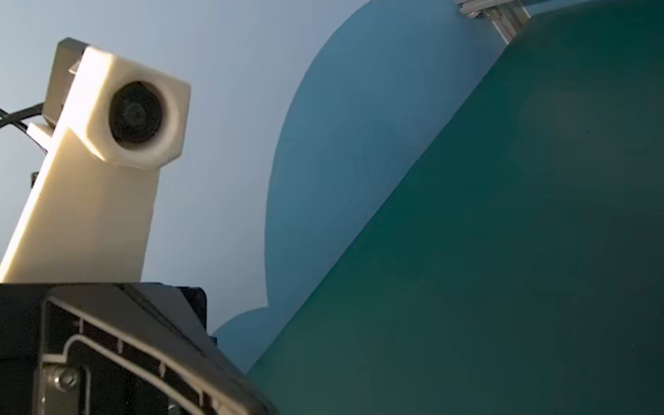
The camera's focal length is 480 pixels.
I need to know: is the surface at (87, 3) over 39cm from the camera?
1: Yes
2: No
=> 1
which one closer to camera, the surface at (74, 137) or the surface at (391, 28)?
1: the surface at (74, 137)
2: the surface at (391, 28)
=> 1
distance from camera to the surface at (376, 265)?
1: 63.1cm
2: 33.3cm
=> 1
